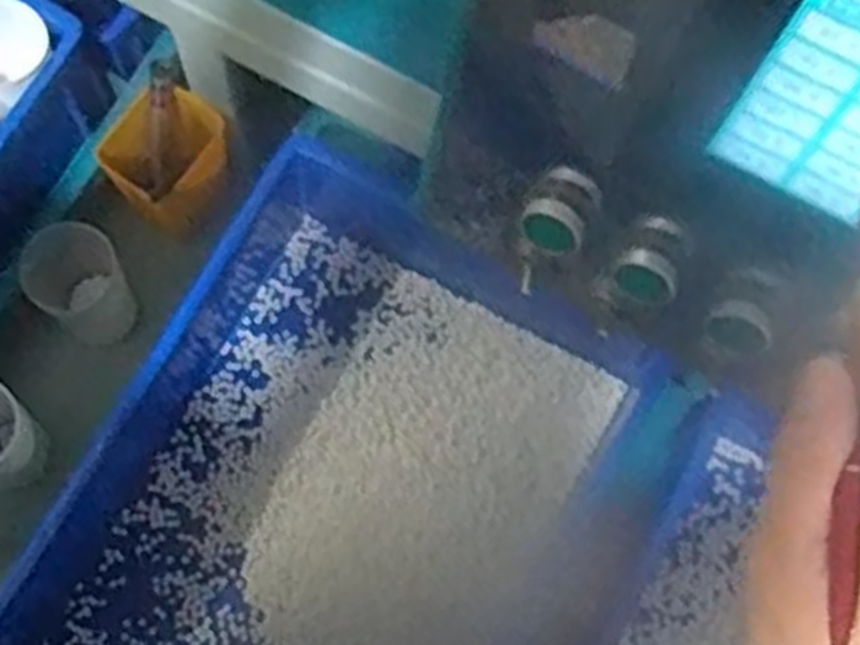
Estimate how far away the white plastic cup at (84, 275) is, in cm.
80.2
